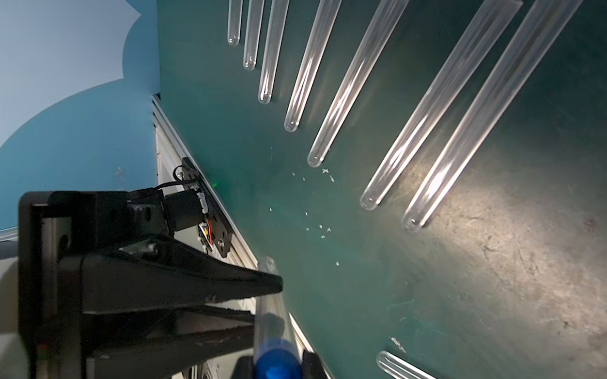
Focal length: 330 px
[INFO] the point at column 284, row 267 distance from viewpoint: 39.6 cm
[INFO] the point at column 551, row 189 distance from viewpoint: 17.3 cm
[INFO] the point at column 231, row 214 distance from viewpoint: 49.2 cm
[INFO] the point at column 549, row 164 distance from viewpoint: 17.2 cm
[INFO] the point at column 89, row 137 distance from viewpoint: 67.0 cm
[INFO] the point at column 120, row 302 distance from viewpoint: 11.5 cm
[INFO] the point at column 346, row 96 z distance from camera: 26.3 cm
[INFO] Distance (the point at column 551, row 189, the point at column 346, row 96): 14.4 cm
